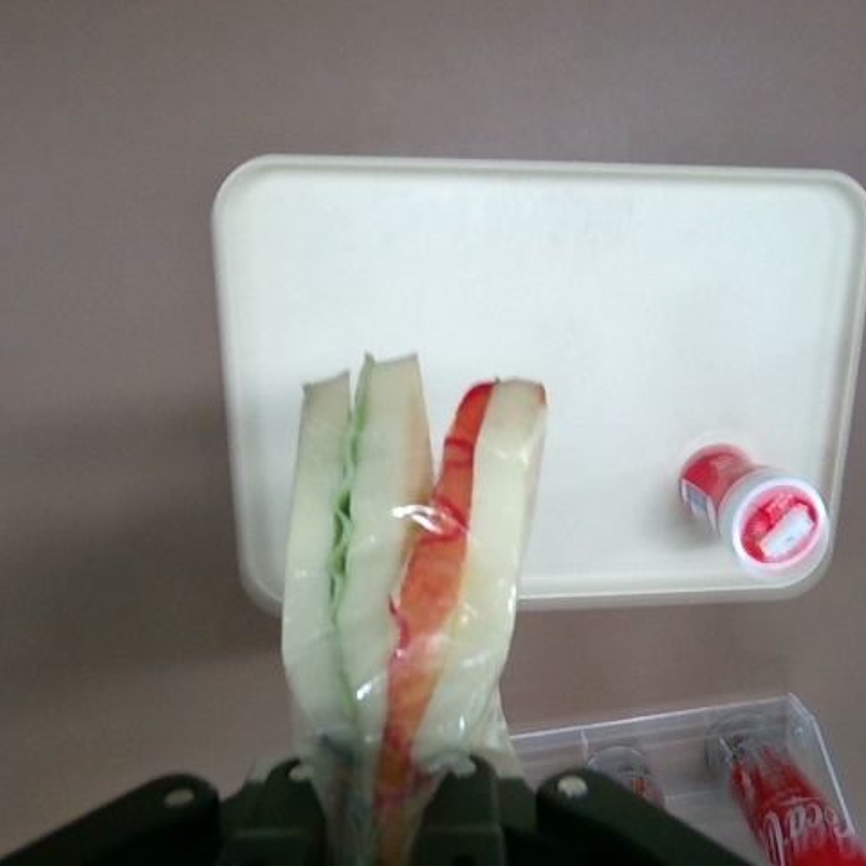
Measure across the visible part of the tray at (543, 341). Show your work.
Actual size ≈ 27.4 cm
Opposite edges: (544, 163), (544, 607)
Size in pixels = 607 - 163 = 444 px
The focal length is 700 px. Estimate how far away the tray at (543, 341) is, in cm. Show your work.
Depth = focal length * actual size / size in pixels = 700 * 27.4 / 444 = 43.2 cm
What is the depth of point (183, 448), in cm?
41.5
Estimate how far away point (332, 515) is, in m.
0.152
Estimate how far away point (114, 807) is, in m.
0.102
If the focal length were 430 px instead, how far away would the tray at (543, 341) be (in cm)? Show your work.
Depth = focal length * actual size / size in pixels = 430 * 27.4 / 444 = 26.5 cm
